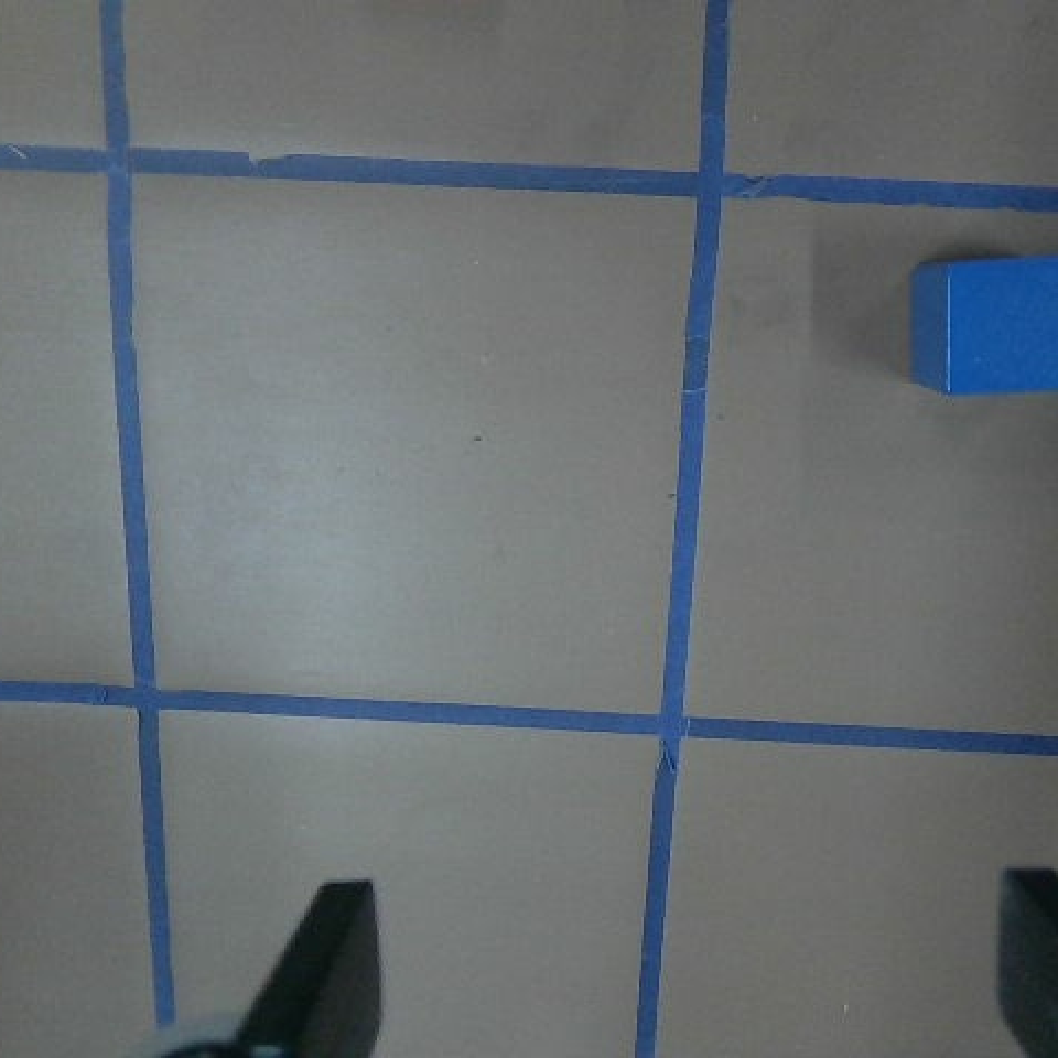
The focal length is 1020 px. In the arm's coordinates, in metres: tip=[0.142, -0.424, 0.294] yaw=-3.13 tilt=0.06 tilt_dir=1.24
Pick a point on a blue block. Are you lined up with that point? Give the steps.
Blue block: at (990, 320)
Going straight down, the gripper lands at: (652, 554)
Error right in the picture ≈ 0.125 m
Error up in the picture ≈ 0.097 m
Picture right, in the arm's axes = (cos(yaw), sin(yaw)) = (cos(-3.13), sin(-3.13)) = (-1.000, -0.012)
Picture up, in the arm's axes = (-sin(yaw), cos(yaw)) = (0.012, -1.000)
Move = error right × picture right + error up × picture up = 0.125 × (-1.000, -0.012) + 0.097 × (0.012, -1.000) = (-0.124, -0.099) m
Goal = tip + move = (0.142, -0.424) + (-0.124, -0.099) = (0.018, -0.523) m
Length of the move = √((-0.124)² + (-0.099)²) = 0.159 m
Lined up (within 0.02 m)? 0.159 ≥ 0.02, so no
